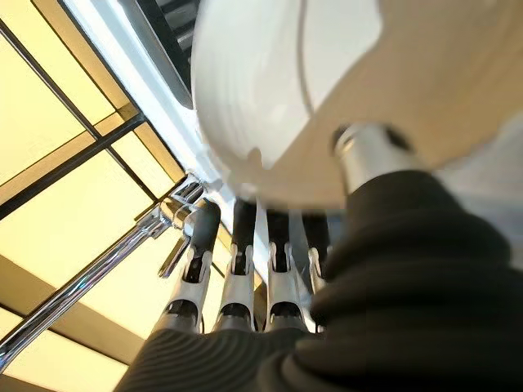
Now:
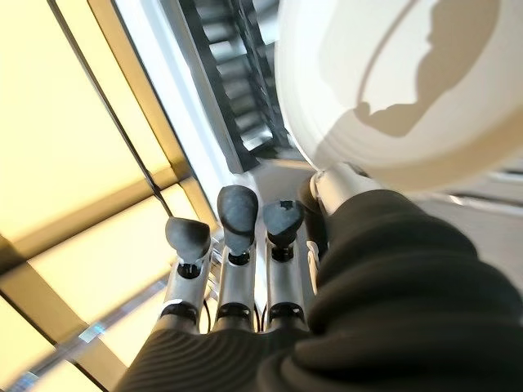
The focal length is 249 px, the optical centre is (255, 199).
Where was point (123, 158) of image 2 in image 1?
[55, 107]
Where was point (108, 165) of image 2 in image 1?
[37, 117]
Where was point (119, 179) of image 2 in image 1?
[56, 133]
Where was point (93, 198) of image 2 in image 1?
[30, 158]
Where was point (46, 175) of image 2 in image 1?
out of view
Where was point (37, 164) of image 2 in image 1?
out of view
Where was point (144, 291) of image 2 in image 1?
[112, 252]
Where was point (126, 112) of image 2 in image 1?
[43, 47]
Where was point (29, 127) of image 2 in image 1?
out of view
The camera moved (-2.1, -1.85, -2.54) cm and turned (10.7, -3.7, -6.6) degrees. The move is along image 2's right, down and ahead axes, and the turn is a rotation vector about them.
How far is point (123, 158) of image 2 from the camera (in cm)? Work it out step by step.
In image 1: (55, 107)
Lens distortion: small
With the camera's turn undone = (55, 107) rotated by (-10.7, 3.7, 6.6) degrees = (98, 141)
Shift in x = 98 - 123 = -25 px
Pixels from centre = 98 - 255 = -157 px
Depth = (focal length * move right - pixels from centre * move ahead) / shift = (249 * (-2.1) - (-157) * (-2.54)) / (-25) = (-522.9 - 398.78) / (-25) = -921.68 / (-25) = 36.9 cm
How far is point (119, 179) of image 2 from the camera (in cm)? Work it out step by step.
In image 1: (56, 133)
Lens distortion: small
With the camera's turn undone = (56, 133) rotated by (-10.7, 3.7, 6.6) degrees = (93, 163)
Shift in x = 93 - 119 = -26 px
Pixels from centre = 93 - 255 = -162 px
Depth = (focal length * move right - pixels from centre * move ahead) / shift = (249 * (-2.1) - (-162) * (-2.54)) / (-26) = (-522.9 - 411.48) / (-26) = -934.38 / (-26) = 35.9 cm
